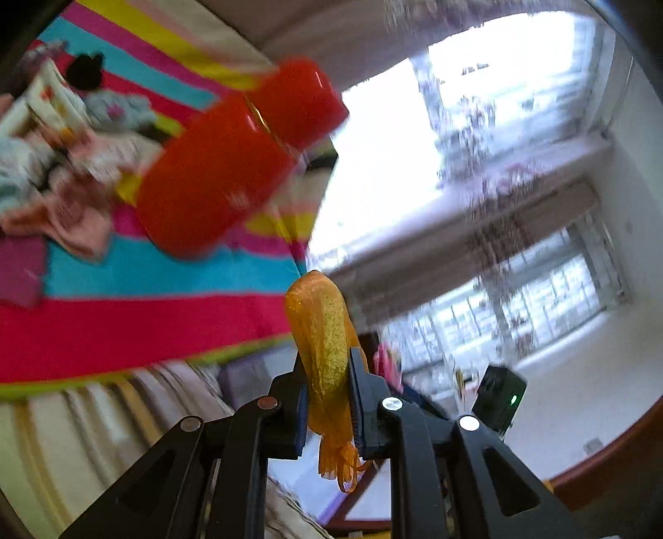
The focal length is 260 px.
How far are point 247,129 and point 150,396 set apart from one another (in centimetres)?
20.2

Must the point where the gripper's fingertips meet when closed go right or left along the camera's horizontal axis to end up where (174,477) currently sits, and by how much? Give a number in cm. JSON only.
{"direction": "left", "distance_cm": 3.5}

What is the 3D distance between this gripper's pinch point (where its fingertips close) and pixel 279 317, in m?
0.235

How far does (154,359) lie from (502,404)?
1.003 ft

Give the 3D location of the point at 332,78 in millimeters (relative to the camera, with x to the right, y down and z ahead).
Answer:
(13, -513, 481)

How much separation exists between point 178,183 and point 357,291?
1.799m

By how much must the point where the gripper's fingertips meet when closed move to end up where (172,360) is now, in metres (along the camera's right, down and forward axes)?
(-0.135, 0.030, 0.057)

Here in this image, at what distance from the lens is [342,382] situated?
0.098 metres

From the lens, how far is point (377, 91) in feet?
2.176

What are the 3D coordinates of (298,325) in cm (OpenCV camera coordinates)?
(-1.1, 1.6, 9.9)

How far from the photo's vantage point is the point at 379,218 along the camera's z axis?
4.177 feet

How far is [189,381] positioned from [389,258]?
123.6 centimetres

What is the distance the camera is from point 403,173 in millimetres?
1064

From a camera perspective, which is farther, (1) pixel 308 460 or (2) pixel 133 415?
(1) pixel 308 460

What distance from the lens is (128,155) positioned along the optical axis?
0.201 m

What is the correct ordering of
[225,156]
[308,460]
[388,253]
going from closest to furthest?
[225,156]
[308,460]
[388,253]

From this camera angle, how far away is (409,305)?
1733 mm

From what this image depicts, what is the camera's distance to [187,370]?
0.585 ft

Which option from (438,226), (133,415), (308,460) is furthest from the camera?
(438,226)

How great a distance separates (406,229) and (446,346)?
120.0 centimetres

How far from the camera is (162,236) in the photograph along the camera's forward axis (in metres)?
0.211

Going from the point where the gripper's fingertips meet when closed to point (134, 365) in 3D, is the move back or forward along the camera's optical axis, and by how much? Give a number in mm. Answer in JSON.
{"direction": "forward", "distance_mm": 24}

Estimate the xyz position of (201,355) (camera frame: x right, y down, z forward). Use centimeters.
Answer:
(-12.2, 6.8, 22.1)

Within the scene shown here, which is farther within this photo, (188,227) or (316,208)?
(316,208)

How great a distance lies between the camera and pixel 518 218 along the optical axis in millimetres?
1360

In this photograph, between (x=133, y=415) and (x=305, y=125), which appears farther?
(x=305, y=125)

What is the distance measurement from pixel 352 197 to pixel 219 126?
108.7cm
